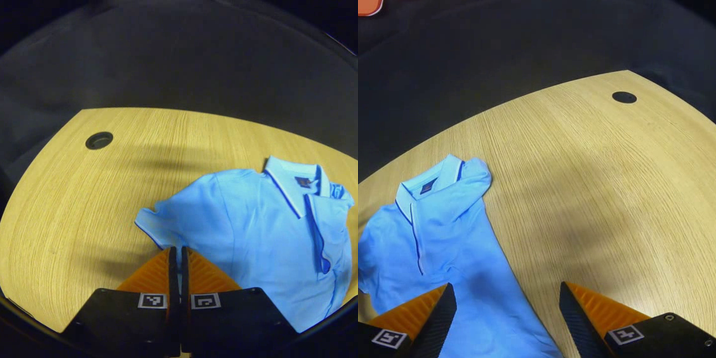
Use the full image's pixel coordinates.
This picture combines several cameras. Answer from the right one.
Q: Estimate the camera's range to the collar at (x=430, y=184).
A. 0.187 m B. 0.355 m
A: B
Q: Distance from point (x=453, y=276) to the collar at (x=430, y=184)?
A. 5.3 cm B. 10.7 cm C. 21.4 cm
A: C
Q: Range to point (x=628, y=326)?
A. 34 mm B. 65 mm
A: B
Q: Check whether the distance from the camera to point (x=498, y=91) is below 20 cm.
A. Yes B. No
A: B
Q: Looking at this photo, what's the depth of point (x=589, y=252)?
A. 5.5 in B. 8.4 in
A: B
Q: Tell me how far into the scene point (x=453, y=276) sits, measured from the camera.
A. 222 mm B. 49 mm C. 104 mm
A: A
